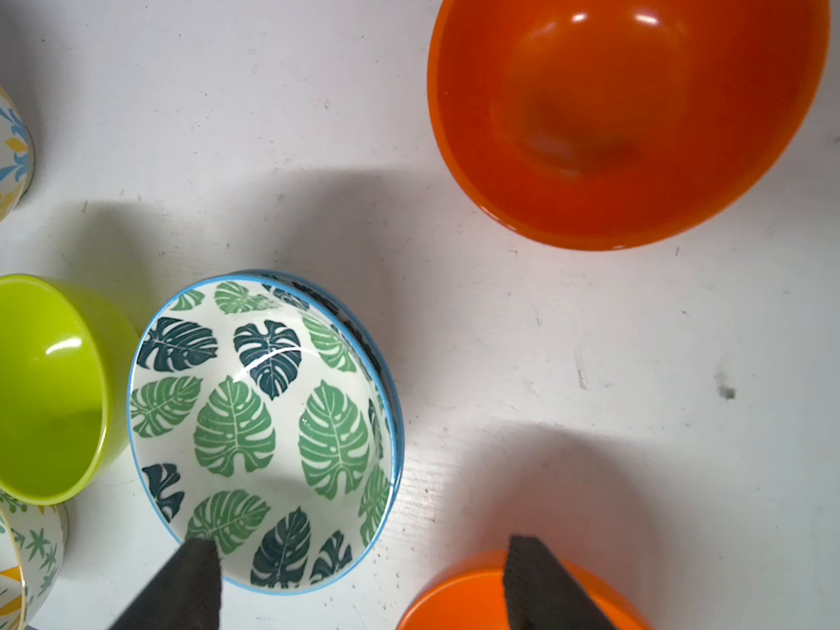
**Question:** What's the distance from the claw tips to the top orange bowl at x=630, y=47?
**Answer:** 19.8 centimetres.

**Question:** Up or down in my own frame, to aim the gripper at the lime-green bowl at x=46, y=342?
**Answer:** Down.

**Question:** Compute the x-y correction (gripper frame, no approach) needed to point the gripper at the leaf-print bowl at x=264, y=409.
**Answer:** Left 4.8 centimetres; down 6.0 centimetres.

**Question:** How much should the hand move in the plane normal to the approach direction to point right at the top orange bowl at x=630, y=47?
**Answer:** Right 10.5 centimetres; up 8.8 centimetres.

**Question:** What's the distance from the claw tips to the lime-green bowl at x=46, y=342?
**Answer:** 25.6 centimetres.

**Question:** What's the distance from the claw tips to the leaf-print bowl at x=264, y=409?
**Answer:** 14.2 centimetres.

